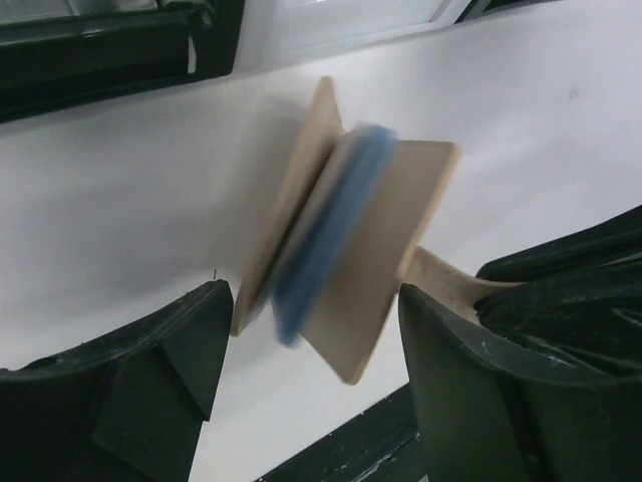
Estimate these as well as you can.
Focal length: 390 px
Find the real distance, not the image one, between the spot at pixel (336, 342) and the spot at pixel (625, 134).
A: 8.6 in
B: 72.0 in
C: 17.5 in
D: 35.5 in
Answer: C
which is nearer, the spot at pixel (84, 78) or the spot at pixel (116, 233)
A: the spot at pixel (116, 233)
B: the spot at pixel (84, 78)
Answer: B
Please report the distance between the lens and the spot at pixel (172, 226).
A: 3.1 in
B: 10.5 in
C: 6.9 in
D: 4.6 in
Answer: C
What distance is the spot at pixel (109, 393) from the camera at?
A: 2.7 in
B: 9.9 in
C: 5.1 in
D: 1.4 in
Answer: A
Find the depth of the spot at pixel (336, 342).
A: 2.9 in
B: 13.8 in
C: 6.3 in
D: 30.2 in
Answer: C
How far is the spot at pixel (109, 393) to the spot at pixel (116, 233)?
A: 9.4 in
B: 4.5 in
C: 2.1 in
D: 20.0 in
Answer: B
